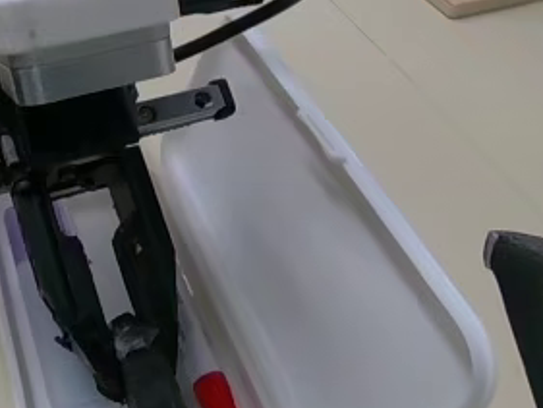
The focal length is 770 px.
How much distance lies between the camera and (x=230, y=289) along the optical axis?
335mm

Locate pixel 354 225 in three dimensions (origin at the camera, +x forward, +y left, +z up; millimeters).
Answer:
(264, -27, -7)

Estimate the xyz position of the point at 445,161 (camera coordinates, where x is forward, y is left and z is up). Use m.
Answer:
(0.459, -0.099, 0.025)

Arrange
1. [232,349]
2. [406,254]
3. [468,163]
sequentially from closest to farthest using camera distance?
[406,254] < [232,349] < [468,163]

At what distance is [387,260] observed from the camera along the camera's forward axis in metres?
0.252

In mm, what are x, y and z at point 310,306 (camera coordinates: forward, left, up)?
(290, -14, -38)

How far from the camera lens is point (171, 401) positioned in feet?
0.793

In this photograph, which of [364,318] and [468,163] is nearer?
[364,318]

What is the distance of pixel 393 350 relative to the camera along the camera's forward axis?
252 mm

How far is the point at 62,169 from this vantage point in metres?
0.241

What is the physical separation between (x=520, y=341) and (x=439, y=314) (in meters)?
0.128

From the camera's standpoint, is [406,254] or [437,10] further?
[437,10]

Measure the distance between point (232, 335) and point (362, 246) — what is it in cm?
8.9

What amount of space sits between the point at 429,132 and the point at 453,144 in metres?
0.015

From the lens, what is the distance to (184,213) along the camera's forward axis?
0.367 metres

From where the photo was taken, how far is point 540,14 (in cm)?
59.4

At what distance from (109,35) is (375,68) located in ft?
1.139

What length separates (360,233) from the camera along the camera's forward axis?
263 millimetres

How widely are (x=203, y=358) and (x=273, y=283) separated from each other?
0.044 meters

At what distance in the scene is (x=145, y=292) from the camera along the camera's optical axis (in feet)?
0.839

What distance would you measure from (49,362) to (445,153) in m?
0.265

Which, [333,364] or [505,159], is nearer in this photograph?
[333,364]

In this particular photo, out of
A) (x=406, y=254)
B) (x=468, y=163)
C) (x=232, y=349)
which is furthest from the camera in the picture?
(x=468, y=163)
